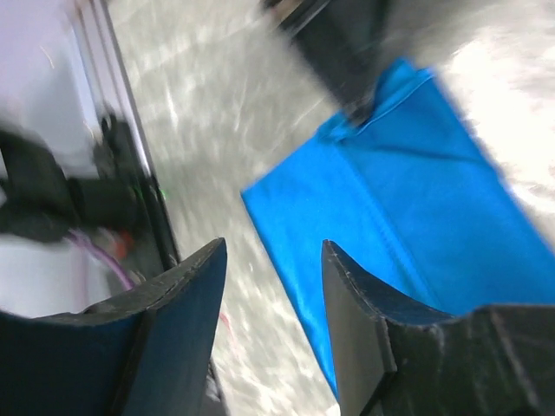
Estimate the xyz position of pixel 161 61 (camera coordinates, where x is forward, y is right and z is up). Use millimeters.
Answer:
(366, -133, 157)

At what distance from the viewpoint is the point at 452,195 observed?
0.207m

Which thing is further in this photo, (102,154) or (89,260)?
(89,260)

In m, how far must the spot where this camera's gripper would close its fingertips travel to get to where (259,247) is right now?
0.142

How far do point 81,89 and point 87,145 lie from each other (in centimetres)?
7.7

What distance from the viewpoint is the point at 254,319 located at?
0.959 ft

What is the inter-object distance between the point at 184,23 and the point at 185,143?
0.407ft

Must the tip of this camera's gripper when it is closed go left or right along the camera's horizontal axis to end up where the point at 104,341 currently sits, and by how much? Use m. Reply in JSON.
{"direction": "left", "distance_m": 0.022}

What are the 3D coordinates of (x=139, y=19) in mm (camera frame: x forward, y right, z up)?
(390, -168, 216)

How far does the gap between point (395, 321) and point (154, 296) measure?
0.057m

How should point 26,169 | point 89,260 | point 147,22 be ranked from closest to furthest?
point 26,169 < point 147,22 < point 89,260

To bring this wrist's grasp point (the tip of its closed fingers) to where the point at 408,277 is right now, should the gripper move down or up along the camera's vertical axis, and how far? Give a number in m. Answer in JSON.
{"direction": "down", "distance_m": 0.028}

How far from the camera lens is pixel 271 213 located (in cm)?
28.1

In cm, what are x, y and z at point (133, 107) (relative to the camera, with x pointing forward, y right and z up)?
(39.4, -17.6, 11.4)

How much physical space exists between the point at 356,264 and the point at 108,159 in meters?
0.375

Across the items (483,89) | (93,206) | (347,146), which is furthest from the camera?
(93,206)

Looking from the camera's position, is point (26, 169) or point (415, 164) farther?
point (26, 169)

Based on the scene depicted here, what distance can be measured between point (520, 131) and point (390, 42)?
0.330 ft

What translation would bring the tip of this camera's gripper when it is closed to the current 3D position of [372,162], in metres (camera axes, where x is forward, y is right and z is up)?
(0.086, 0.066, 0.049)

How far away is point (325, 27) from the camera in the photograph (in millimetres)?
188

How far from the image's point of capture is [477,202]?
0.200 m

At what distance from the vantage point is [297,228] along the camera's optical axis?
0.874 feet

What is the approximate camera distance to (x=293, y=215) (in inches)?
10.58

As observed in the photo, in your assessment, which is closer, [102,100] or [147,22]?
[147,22]

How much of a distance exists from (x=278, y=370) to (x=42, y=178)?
0.249 m

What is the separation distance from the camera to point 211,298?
11.9 cm

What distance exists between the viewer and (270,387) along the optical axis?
282mm
